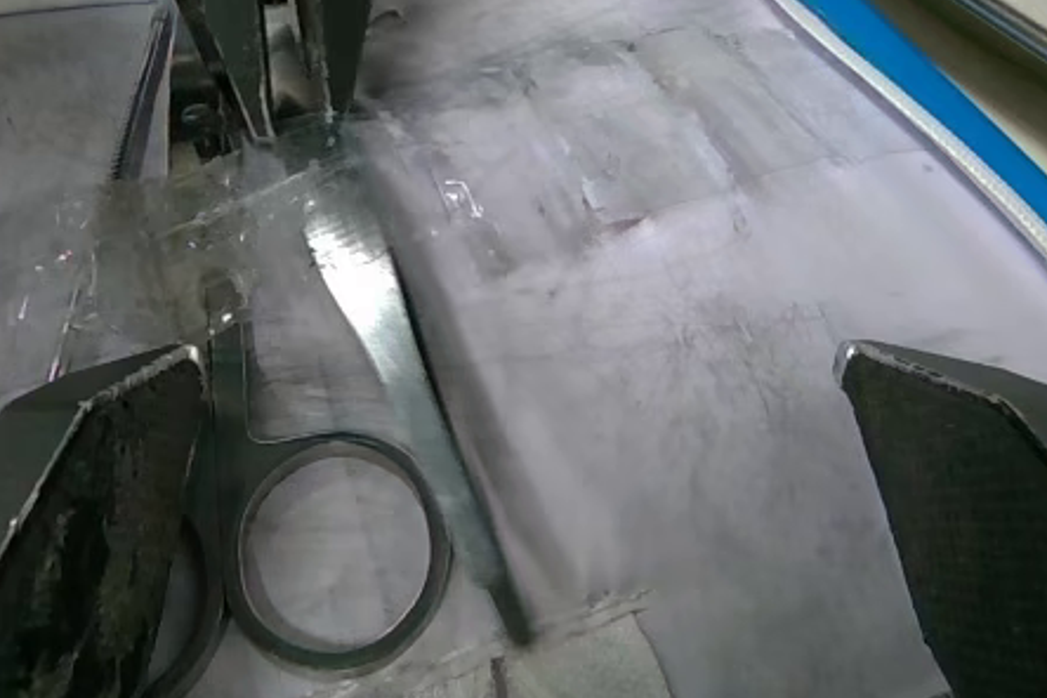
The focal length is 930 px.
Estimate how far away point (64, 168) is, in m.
0.13
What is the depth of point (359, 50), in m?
0.13
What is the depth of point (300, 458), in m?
0.10
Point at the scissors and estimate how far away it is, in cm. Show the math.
Location: (239, 468)
Edge pixels: (184, 502), (450, 545)
Size in pixels = √((450 − 184)² + (545 − 502)²) = 269 px
Physical size ≈ 2.8 cm
Distance = focal length × physical size / size in pixels = 930 × 2.8 / 269 = 9.7 cm
